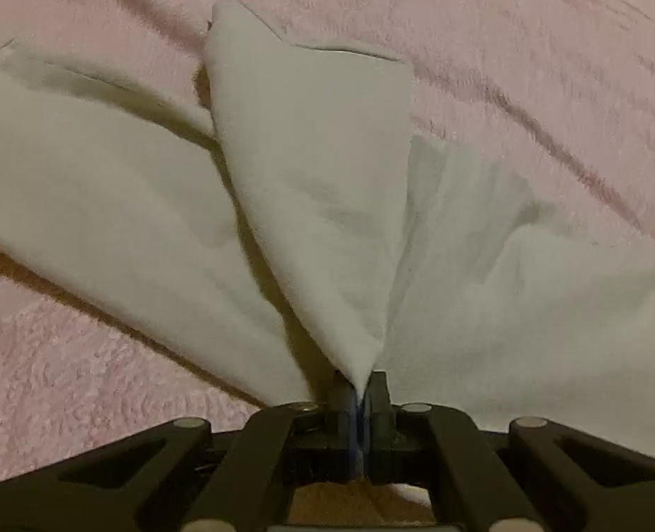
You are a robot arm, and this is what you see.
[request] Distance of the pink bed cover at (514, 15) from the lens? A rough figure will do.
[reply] ~36 cm
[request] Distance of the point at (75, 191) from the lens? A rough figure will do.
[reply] ~18 cm
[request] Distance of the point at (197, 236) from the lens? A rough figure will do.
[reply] ~19 cm
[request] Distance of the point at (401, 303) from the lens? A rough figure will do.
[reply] ~18 cm
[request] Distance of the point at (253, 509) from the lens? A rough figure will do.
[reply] ~7 cm
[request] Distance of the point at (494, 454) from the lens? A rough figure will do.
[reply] ~8 cm
